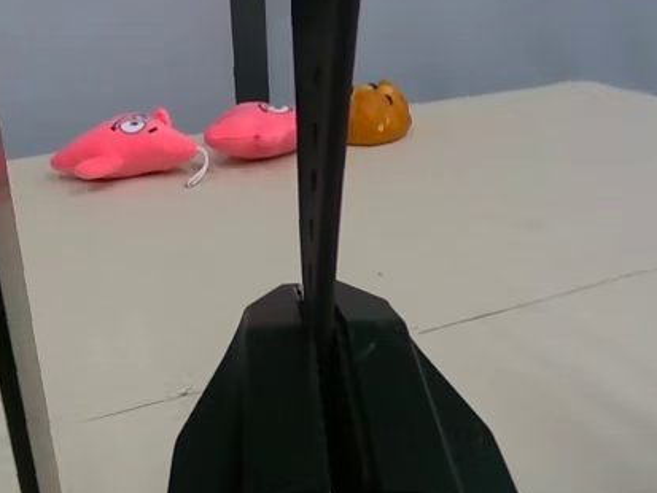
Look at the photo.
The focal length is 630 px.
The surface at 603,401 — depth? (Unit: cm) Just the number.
24.8
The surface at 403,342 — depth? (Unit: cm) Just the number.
7.3
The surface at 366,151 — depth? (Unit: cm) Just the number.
55.1
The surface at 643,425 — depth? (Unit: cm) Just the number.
23.6
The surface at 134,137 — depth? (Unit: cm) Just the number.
47.7
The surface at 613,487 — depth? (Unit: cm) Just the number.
20.9
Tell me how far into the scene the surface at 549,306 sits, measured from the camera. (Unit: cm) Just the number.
31.2
